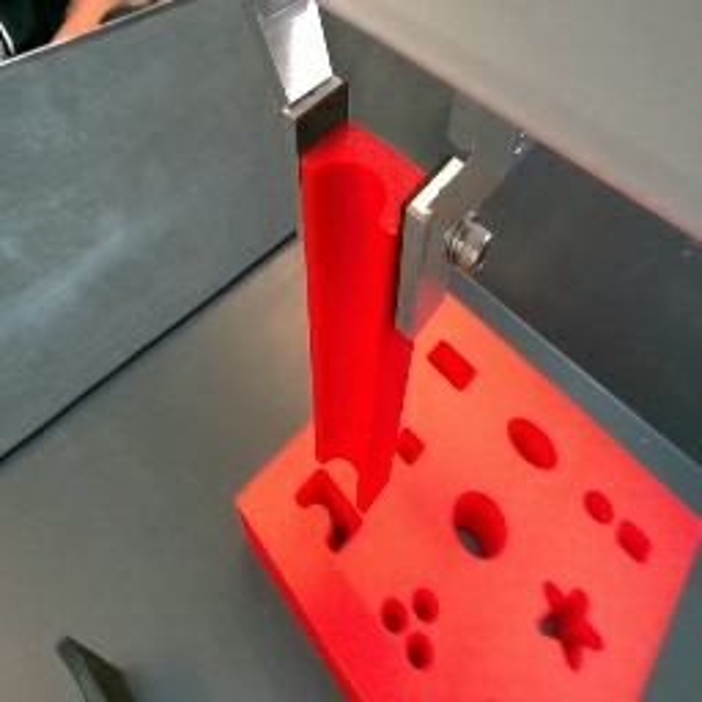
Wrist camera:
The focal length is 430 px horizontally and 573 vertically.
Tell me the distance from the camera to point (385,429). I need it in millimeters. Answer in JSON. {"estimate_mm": 187}
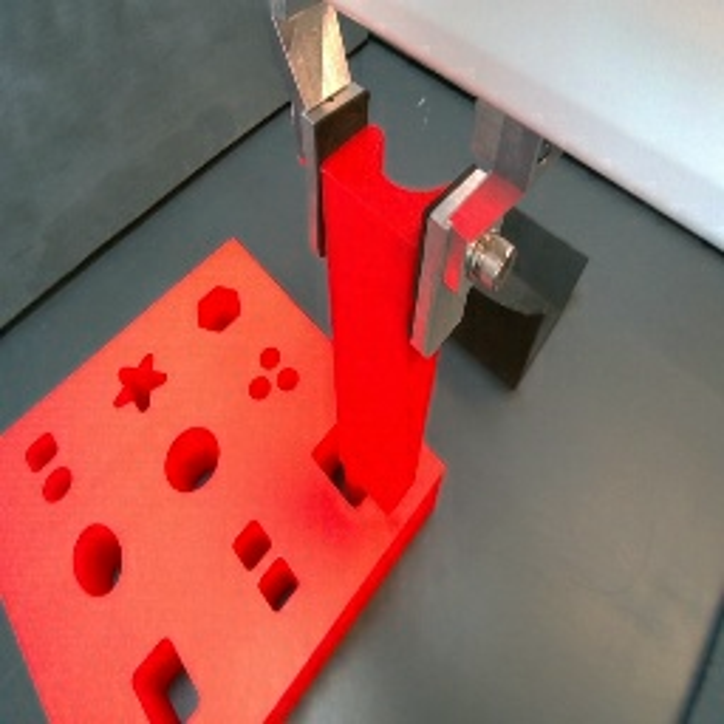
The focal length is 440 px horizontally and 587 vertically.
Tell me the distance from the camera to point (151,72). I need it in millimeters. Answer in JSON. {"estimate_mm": 447}
